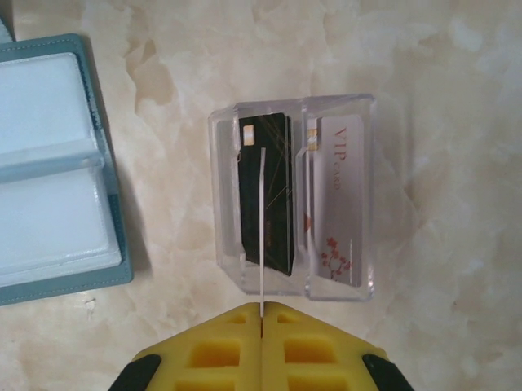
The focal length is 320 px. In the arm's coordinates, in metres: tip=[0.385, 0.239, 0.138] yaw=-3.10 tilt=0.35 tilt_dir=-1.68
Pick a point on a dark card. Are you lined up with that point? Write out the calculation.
Dark card: at (267, 132)
Where the gripper would land: (250, 231)
Gap right in the picture ≈ 0.008 m
Gap up in the picture ≈ 0.063 m
Picture right, in the arm's axes = (cos(yaw), sin(yaw)) = (cos(-3.10), sin(-3.10)) = (-0.999, -0.042)
Picture up, in the arm's axes = (-sin(yaw), cos(yaw)) = (0.042, -0.999)
Move = gap right × picture right + gap up × picture up = 0.008 × (-0.999, -0.042) + 0.063 × (0.042, -0.999) = (-0.005, -0.063) m
New position = tip + move = (0.385, 0.239) + (-0.005, -0.063) = (0.380, 0.176) m
Distance to move = √((-0.005)² + (-0.063)²) = 0.063 m
Lined up (within 0.02 m)? 0.063 ≥ 0.02, so no
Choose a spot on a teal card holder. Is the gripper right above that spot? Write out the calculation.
Teal card holder: at (75, 252)
Where the gripper would land: (250, 231)
Gap right in the picture ≈ -0.110 m
Gap up in the picture ≈ -0.009 m
Picture right, in the arm's axes = (cos(yaw), sin(yaw)) = (cos(-3.10), sin(-3.10)) = (-0.999, -0.042)
Picture up, in the arm's axes = (-sin(yaw), cos(yaw)) = (0.042, -0.999)
Move = gap right × picture right + gap up × picture up = -0.110 × (-0.999, -0.042) + (-0.009) × (0.042, -0.999) = (0.110, 0.014) m
New position = tip + move = (0.385, 0.239) + (0.110, 0.014) = (0.495, 0.253) m
Distance to move = √(0.110² + 0.014²) = 0.111 m
Lined up (within 0.02 m)? 0.111 ≥ 0.02, so no
